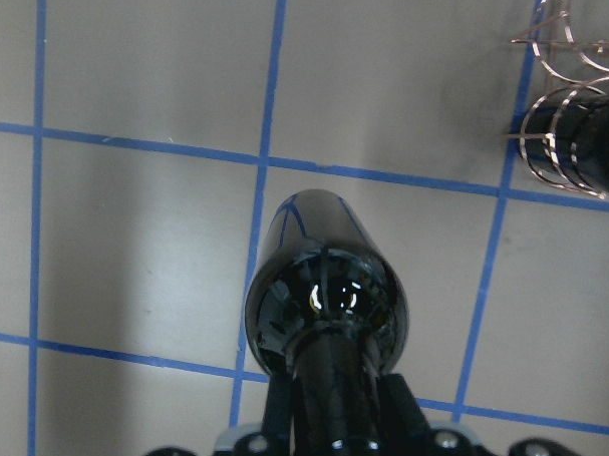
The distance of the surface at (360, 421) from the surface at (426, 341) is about 40.3 centimeters.
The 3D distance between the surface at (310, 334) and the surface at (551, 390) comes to 44.7 centimeters.
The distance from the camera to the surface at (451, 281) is 48.6 centimeters.
